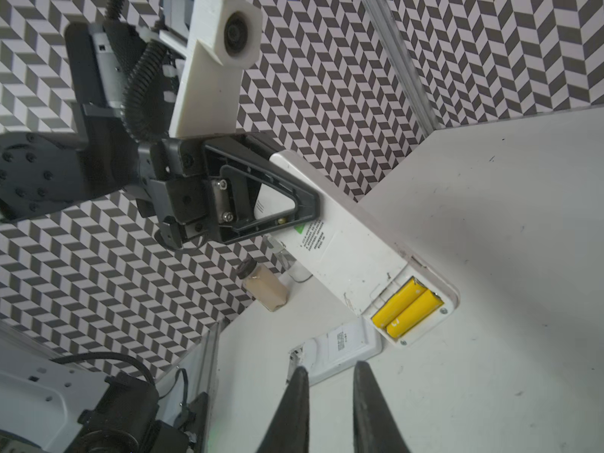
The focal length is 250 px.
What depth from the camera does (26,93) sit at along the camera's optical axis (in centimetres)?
48.1

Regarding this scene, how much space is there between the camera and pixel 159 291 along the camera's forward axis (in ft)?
2.01

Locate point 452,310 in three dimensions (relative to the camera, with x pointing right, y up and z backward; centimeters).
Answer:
(8.0, -4.1, -12.6)

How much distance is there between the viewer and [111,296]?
23.23 inches

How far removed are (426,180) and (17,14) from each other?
72.6cm

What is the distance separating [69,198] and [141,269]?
427 mm

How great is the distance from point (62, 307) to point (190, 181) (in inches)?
24.57

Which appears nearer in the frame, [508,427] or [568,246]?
[508,427]

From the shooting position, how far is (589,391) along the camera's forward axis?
0.473 feet

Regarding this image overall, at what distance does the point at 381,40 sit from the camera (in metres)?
0.60

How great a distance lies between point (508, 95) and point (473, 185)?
20.5cm

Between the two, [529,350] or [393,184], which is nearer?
[529,350]

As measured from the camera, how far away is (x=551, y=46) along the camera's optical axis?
34.8 centimetres

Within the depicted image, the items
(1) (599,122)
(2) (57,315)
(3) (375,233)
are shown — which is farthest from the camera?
(2) (57,315)

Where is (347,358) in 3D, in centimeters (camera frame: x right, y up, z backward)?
(5.4, -14.4, -28.2)

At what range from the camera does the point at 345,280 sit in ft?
0.51

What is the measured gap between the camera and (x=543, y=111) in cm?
39.8

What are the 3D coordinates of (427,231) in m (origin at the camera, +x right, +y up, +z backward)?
(0.190, -0.008, -0.365)

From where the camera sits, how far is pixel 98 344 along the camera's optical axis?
609 mm

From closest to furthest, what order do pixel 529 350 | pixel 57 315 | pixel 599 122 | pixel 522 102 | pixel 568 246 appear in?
pixel 529 350
pixel 568 246
pixel 599 122
pixel 522 102
pixel 57 315

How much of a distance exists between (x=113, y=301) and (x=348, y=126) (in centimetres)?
66.7

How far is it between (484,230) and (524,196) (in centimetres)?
6.3

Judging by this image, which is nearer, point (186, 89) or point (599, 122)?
point (186, 89)
